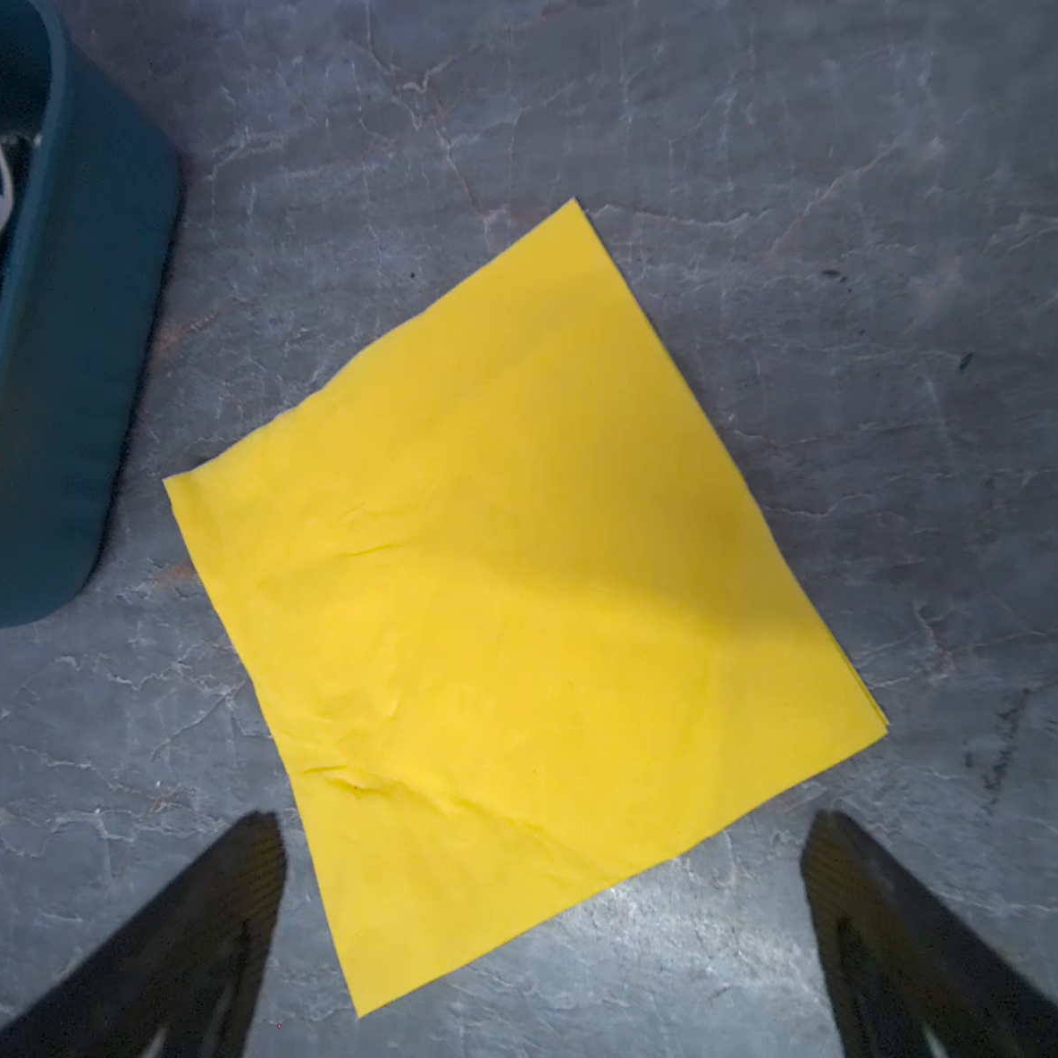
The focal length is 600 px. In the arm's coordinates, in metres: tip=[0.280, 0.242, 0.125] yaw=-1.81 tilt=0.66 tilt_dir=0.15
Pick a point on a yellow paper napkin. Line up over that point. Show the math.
Yellow paper napkin: at (511, 590)
Where the gripper would land: (628, 711)
Error right in the picture ≈ -0.040 m
Error up in the picture ≈ 0.038 m
Picture right, in the arm's axes = (cos(yaw), sin(yaw)) = (cos(-1.81), sin(-1.81)) = (-0.237, -0.972)
Picture up, in the arm's axes = (-sin(yaw), cos(yaw)) = (0.972, -0.237)
Move = error right · picture right + error up · picture up = -0.040 · (-0.237, -0.972) + 0.038 · (0.972, -0.237) = (0.046, 0.030) m
Goal = tip + move = (0.280, 0.242) + (0.046, 0.030) = (0.326, 0.272) m
Length of the move = √(0.046² + 0.030²) = 0.055 m
Already lined up (within 0.02 m)? 0.055 ≥ 0.02, so no
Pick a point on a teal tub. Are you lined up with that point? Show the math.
Teal tub: at (64, 357)
Where the gripper would land: (628, 711)
Error right in the picture ≈ -0.206 m
Error up in the picture ≈ 0.120 m
Picture right, in the arm's axes = (cos(yaw), sin(yaw)) = (cos(-1.81), sin(-1.81)) = (-0.237, -0.972)
Picture up, in the arm's axes = (-sin(yaw), cos(yaw)) = (0.972, -0.237)
Move = error right · picture right + error up · picture up = -0.206 · (-0.237, -0.972) + 0.120 · (0.972, -0.237) = (0.165, 0.172) m
Goal = tip + move = (0.280, 0.242) + (0.165, 0.172) = (0.445, 0.414) m
Length of the move = √(0.165² + 0.172²) = 0.238 m
Lined up (within 0.02 m)? 0.238 ≥ 0.02, so no
